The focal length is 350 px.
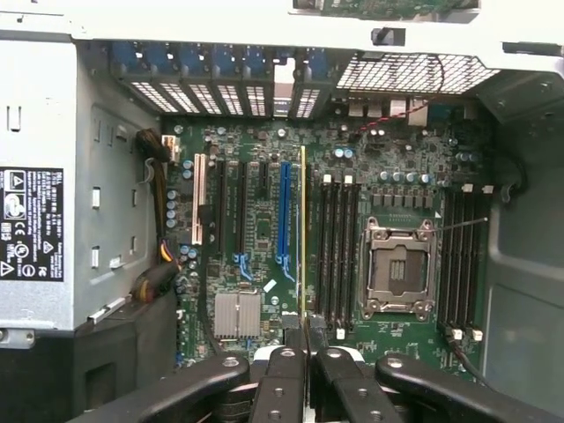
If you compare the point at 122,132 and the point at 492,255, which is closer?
the point at 122,132

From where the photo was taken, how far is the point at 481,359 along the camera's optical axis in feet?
1.148

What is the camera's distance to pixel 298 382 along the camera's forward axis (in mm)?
91

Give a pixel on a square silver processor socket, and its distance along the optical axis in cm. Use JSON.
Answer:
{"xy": [399, 270], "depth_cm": 34.5}

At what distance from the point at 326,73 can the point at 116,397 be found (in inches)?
9.86

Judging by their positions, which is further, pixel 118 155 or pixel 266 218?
pixel 266 218

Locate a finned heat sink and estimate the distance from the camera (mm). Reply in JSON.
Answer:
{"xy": [237, 315], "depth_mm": 339}

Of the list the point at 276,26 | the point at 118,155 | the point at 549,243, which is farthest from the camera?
the point at 549,243

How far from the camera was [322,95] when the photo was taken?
0.257 metres

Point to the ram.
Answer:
[303, 230]

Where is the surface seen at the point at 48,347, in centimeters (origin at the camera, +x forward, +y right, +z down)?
(19.7, -13.4, 7.6)

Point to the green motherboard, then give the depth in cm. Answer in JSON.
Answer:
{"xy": [263, 233], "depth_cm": 34.3}

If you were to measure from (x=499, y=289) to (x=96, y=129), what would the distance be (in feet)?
1.208

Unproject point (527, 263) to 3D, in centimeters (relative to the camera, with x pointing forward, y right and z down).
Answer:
(29.9, 21.4, 4.1)

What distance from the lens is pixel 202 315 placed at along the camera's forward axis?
0.340 metres

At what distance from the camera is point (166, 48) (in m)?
0.217

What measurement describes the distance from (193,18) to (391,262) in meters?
0.270

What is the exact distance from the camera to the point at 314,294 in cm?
34.6

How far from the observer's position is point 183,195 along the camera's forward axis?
1.116 feet

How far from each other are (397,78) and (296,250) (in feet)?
0.575

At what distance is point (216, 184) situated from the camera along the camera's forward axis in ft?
1.113
